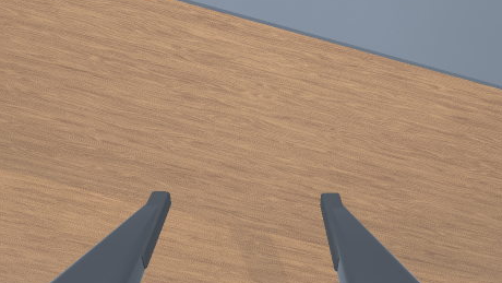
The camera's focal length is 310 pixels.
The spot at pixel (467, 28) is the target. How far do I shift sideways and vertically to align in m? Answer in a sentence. Translate 0.099 m to the right and 0.065 m up.
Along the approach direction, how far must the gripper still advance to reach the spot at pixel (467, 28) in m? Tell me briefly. 0.038 m from the fingertips.
